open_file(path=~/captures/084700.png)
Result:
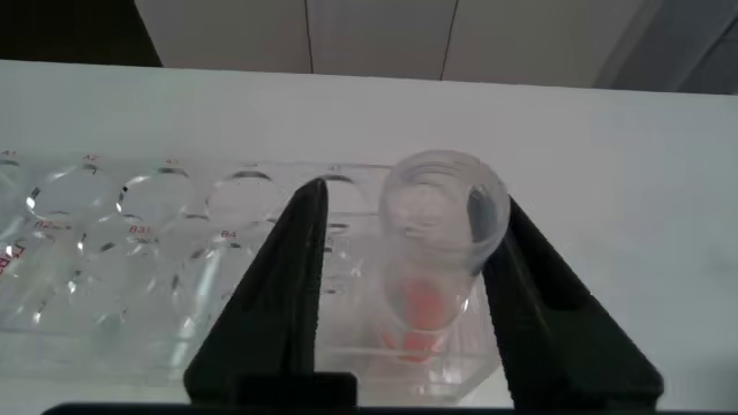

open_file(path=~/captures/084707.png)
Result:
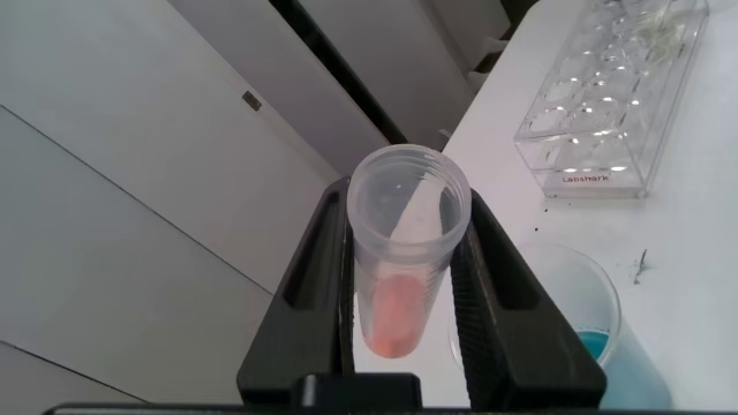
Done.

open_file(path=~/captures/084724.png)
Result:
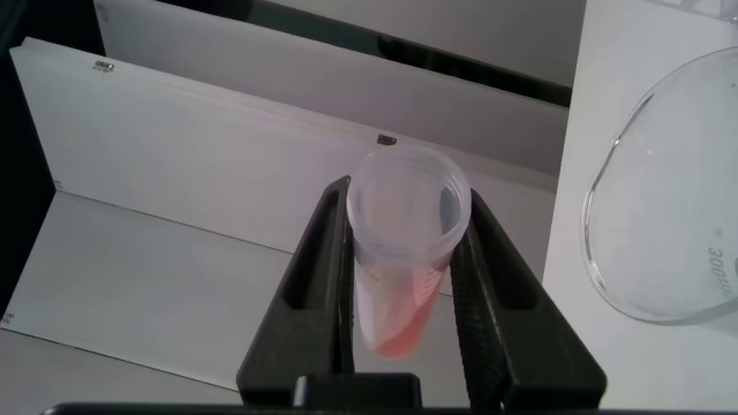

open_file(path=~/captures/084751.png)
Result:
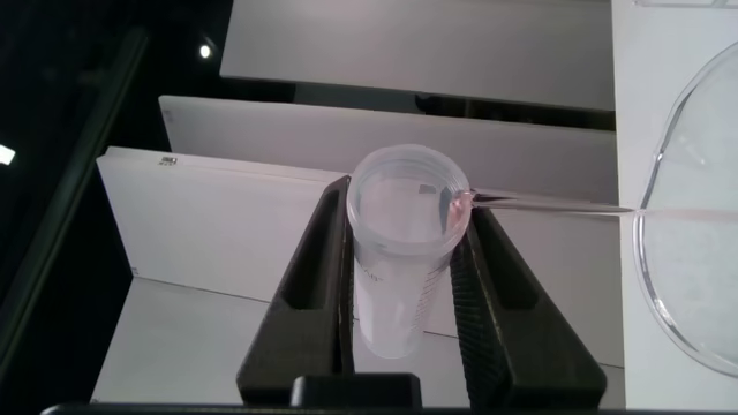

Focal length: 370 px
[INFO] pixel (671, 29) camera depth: 290 mm
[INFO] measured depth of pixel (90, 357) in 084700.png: 176 mm
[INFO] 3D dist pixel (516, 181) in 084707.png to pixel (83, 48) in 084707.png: 844 mm
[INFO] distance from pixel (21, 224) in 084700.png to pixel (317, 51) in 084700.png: 1041 mm
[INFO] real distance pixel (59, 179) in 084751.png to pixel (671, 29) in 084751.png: 2554 mm
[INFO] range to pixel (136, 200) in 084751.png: 1054 mm
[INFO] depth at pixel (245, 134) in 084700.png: 273 mm
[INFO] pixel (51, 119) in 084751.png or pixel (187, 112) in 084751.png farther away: pixel (51, 119) in 084751.png
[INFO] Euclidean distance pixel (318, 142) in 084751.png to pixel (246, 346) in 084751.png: 635 mm
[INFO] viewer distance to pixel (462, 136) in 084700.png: 272 mm
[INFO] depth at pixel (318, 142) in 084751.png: 1112 mm
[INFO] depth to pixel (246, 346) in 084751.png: 1082 mm
